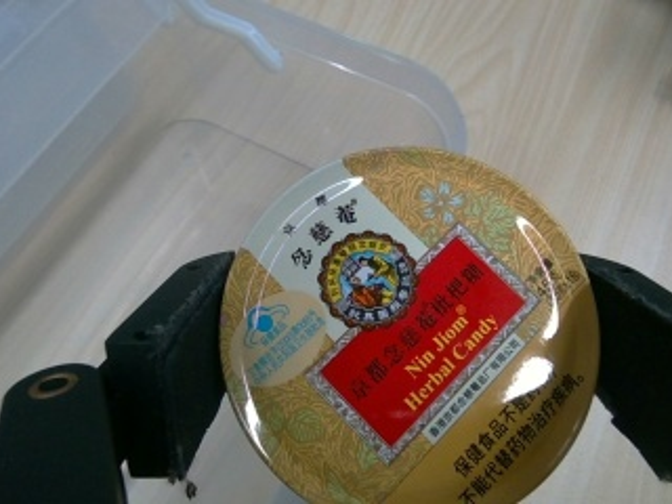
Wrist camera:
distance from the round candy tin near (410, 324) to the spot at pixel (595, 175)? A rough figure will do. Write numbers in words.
Twenty-five centimetres
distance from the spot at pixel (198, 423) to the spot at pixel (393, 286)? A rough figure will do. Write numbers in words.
Four centimetres
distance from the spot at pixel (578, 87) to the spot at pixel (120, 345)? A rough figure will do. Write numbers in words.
Thirty-three centimetres
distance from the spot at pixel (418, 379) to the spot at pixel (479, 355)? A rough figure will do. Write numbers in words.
One centimetre
